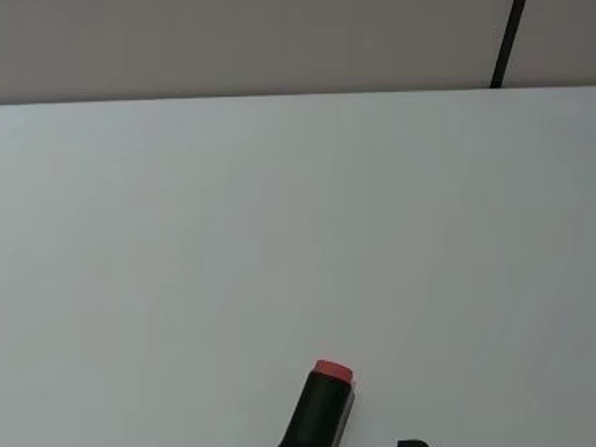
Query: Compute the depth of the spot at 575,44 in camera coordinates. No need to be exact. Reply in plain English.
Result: Its depth is about 0.28 metres.
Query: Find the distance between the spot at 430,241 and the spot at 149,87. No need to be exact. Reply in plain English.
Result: 0.15 metres
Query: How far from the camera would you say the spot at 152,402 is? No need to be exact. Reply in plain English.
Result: The camera is 0.21 metres from the spot at 152,402.
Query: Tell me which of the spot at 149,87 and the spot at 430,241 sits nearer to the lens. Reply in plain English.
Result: The spot at 430,241 is the nearer one.
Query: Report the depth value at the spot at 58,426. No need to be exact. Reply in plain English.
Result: Estimated at 0.21 metres.
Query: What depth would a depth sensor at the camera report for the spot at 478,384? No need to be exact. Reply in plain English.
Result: I'd estimate 0.22 metres.
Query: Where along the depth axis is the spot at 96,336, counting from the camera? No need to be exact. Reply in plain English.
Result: Depth: 0.23 metres.
